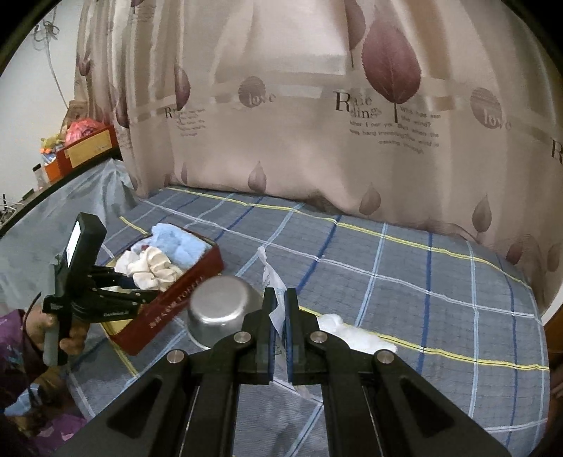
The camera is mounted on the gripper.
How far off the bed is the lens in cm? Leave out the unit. 26.0
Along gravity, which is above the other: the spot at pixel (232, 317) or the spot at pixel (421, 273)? spot at pixel (232, 317)
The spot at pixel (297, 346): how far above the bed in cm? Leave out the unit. 18.3
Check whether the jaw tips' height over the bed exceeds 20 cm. no
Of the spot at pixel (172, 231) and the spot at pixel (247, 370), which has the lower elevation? spot at pixel (172, 231)
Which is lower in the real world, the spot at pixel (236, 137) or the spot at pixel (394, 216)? spot at pixel (394, 216)
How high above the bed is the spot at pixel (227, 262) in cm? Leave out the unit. 0.0
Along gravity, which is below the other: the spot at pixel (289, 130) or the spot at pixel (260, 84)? spot at pixel (289, 130)
